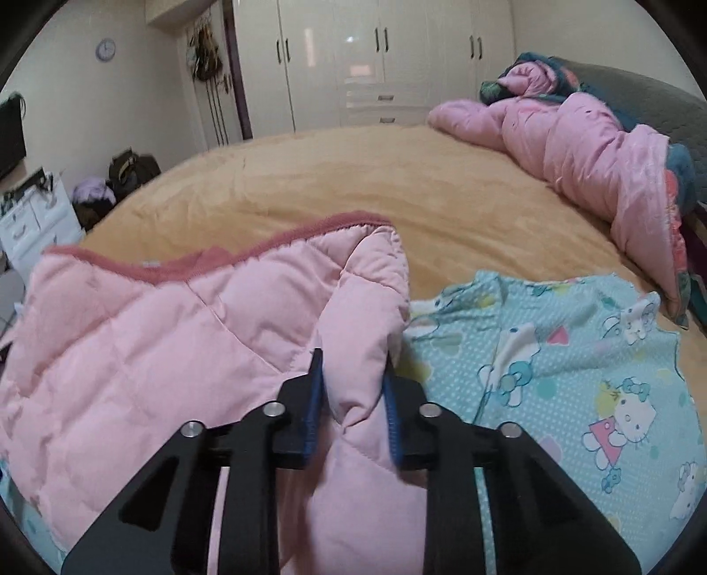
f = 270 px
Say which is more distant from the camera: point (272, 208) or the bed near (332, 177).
the bed near (332, 177)

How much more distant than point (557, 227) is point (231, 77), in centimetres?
134.3 cm

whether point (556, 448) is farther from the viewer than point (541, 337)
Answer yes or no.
no

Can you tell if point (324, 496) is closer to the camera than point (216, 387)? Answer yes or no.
yes

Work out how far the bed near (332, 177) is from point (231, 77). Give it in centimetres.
230.3 cm

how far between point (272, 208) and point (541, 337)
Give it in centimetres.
44.9 cm

